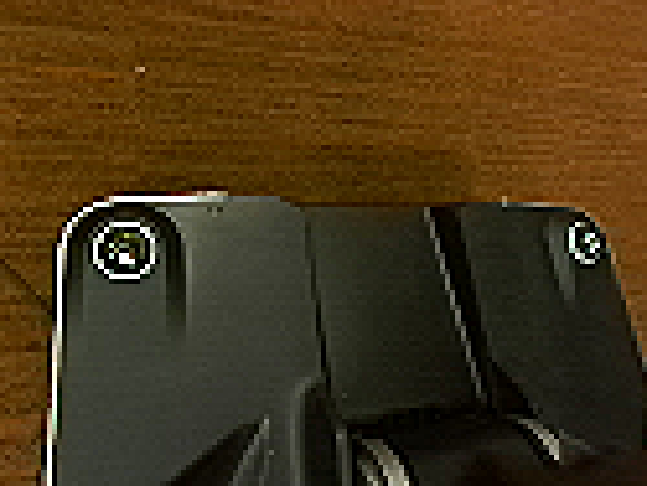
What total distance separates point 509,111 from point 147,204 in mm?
731

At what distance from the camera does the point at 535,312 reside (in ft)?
1.80

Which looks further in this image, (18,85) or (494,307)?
(18,85)

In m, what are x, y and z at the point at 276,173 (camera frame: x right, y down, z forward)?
(-0.073, -0.110, 0.744)

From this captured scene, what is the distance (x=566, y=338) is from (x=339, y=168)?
1.311 ft

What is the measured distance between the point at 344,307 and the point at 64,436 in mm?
280

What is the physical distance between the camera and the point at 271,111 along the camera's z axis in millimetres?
817

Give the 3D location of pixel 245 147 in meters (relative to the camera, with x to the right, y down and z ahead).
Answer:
(-0.125, -0.155, 0.762)

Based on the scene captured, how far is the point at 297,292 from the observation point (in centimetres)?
47.0

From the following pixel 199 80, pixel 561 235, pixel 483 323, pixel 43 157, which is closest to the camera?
pixel 483 323

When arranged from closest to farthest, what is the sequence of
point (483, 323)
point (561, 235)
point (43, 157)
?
point (483, 323)
point (561, 235)
point (43, 157)

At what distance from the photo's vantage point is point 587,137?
936 mm

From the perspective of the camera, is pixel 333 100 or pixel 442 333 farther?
pixel 333 100

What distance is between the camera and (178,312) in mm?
436

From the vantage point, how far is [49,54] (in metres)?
0.76

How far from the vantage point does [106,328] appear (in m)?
0.41

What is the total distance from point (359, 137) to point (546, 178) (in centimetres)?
42.8

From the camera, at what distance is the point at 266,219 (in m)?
0.49

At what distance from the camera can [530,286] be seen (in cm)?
55.6

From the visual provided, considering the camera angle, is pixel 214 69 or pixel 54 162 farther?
pixel 214 69

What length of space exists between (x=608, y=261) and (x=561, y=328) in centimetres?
12.9

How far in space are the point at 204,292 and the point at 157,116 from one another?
1.405 feet

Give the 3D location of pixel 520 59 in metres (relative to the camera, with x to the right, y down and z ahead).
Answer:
(0.397, -0.372, 0.938)
